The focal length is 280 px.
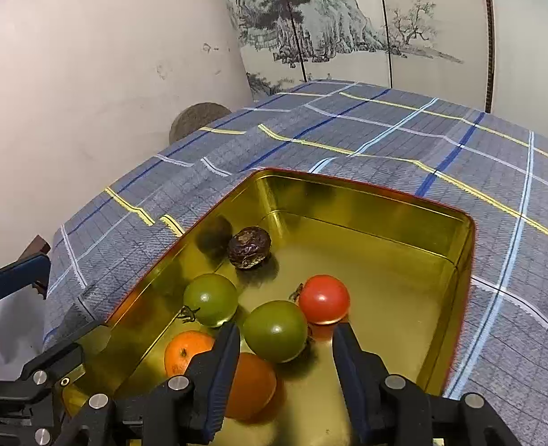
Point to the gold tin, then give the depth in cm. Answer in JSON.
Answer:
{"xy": [445, 242], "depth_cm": 17.0}

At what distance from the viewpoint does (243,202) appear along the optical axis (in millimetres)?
227

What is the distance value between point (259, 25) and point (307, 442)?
1709mm

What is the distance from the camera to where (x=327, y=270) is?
0.198m

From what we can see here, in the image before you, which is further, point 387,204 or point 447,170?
point 447,170

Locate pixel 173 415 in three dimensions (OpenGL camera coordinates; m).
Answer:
(-0.028, -0.050, -0.057)

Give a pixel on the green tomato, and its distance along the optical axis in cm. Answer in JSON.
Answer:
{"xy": [276, 330], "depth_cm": 13.7}

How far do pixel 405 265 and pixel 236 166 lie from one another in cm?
24.4

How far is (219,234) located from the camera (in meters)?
0.215

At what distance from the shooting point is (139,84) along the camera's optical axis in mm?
1303

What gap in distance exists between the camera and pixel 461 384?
0.111m

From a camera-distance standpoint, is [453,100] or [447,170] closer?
[447,170]

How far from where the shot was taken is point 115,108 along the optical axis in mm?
1264

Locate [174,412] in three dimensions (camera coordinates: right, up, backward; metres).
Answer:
(-0.028, -0.050, -0.058)

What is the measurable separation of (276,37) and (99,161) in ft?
3.871

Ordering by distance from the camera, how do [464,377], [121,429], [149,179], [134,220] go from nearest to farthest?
[121,429] → [464,377] → [134,220] → [149,179]

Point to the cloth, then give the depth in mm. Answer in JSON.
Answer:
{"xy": [512, 206], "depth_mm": 202}

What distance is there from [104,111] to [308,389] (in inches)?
63.81

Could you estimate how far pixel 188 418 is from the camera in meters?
0.060

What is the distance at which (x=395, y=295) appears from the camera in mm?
169
